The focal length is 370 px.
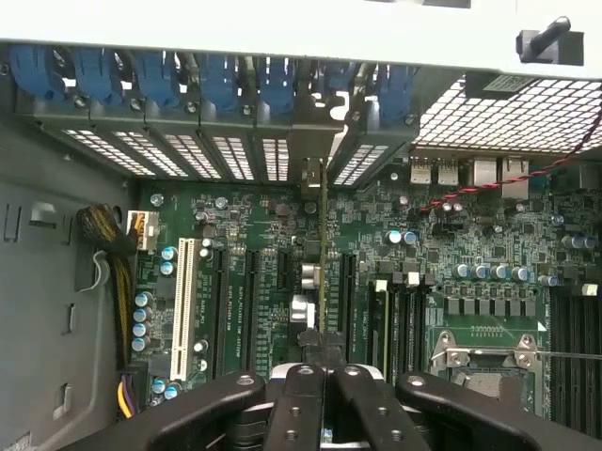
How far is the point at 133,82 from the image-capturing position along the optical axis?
0.13 meters

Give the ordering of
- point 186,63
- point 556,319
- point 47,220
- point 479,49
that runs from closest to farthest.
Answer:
1. point 479,49
2. point 186,63
3. point 47,220
4. point 556,319

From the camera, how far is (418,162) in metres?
0.23

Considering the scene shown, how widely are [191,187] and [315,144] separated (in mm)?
117

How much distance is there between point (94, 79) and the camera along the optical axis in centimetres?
12.4

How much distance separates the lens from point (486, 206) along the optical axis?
0.25 meters

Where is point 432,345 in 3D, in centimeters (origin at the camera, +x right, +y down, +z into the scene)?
(8.7, 7.6, 24.2)

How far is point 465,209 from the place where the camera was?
0.818ft

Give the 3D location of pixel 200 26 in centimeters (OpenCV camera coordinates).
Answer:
(-2.6, -5.4, 9.7)

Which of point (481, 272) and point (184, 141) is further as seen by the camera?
point (481, 272)

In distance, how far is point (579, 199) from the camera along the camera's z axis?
25.5 centimetres

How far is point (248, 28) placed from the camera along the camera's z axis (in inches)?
3.82

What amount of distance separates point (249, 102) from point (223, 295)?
0.449ft

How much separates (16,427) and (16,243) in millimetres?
74

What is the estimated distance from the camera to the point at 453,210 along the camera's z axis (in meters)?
0.24

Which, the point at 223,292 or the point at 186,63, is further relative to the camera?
the point at 223,292

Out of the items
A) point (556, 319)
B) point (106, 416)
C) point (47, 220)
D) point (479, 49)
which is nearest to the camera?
point (479, 49)

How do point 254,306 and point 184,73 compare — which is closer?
point 184,73

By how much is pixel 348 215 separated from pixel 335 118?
0.12 meters

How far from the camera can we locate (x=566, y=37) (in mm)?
103

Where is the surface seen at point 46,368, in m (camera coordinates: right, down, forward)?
(-0.112, 0.061, 0.162)

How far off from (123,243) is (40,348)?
0.06 meters

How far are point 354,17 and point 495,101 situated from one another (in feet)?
0.28
